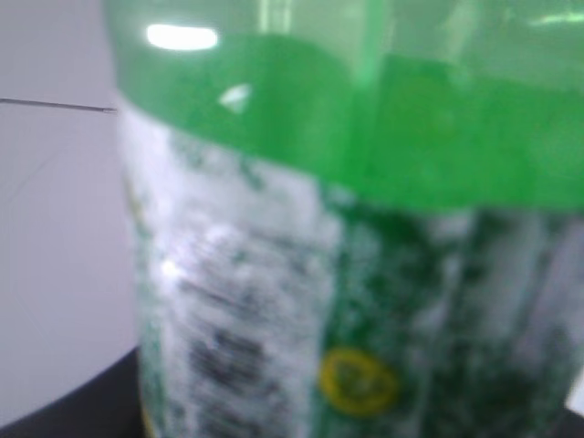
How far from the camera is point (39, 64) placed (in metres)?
0.355

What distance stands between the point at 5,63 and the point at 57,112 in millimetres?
52

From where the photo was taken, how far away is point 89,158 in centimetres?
37.6

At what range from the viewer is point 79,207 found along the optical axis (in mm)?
386

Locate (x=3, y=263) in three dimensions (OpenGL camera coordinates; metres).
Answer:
(-0.248, -0.050, -0.385)

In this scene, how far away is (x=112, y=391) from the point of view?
7.4 cm

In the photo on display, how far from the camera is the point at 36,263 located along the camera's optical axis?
0.389m

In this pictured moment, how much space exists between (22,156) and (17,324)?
0.148 meters

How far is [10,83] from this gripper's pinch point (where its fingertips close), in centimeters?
35.3

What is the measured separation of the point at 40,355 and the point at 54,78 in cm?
24.3

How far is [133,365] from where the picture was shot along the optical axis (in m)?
0.085

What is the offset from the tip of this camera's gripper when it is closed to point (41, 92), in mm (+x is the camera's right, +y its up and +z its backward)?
(-203, 122, -239)

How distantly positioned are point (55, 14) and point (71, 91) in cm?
5.9

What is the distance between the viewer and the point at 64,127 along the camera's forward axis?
1.205ft

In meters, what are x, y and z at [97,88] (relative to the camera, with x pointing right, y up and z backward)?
(-0.157, 0.092, -0.360)

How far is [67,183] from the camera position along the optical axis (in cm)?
37.9

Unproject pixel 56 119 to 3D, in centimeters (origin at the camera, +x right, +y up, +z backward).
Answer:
(-19.3, 6.9, -36.5)

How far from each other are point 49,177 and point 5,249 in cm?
7.3

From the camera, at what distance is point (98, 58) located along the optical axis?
0.354 metres
